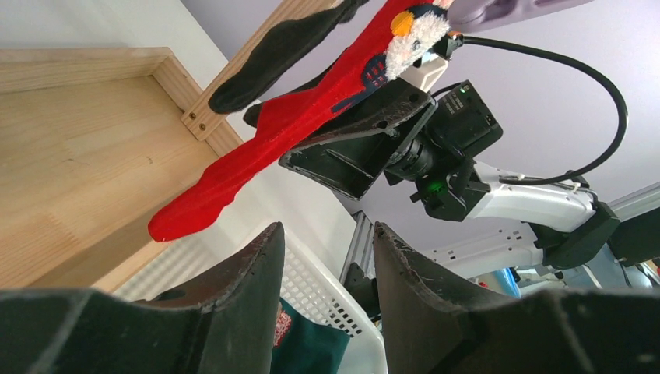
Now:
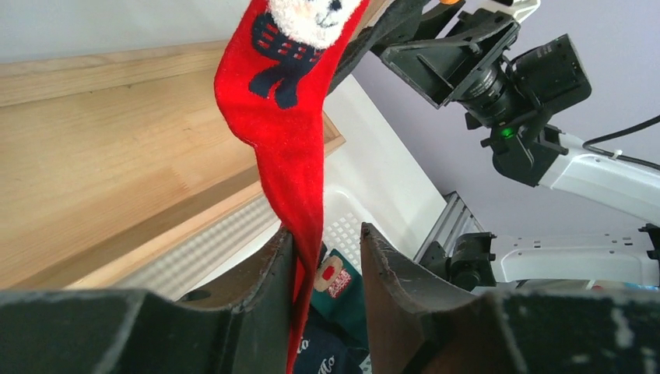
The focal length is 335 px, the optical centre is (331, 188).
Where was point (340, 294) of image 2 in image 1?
[283, 338]
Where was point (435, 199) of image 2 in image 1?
[346, 219]
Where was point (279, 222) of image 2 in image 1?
[200, 267]
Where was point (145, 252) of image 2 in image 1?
hidden
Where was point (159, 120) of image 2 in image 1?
[22, 149]
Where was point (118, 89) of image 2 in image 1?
out of view
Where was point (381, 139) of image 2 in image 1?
hidden
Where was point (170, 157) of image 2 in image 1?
[46, 200]
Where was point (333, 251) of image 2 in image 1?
hidden
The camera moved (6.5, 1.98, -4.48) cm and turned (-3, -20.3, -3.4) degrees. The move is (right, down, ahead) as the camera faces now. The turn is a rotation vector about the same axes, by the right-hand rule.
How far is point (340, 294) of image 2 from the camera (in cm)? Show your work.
Match in image 1: (283, 338)
Lens distortion: small
Corrected for the turn = (283, 338) rotated by (3, 20.3, 3.4) degrees = (394, 319)
Shift in x = 394 - 340 = 54 px
Pixels from centre = 394 - 331 = 63 px
Depth = (focal length * move right - pixels from centre * move ahead) / shift = (335 * 6.5 - 63 * (-4.48)) / 54 = (2177.5 - (-282.24)) / 54 = 2459.74 / 54 = 45.6 cm
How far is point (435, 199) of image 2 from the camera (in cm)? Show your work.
Match in image 1: (346, 219)
Lens distortion: small
Corrected for the turn = (346, 219) rotated by (3, 20.3, 3.4) degrees = (470, 208)
Shift in x = 470 - 435 = 35 px
Pixels from centre = 470 - 331 = 139 px
Depth = (focal length * move right - pixels from centre * move ahead) / shift = (335 * 6.5 - 139 * (-4.48)) / 35 = (2177.5 - (-622.72)) / 35 = 2800.22 / 35 = 80.0 cm
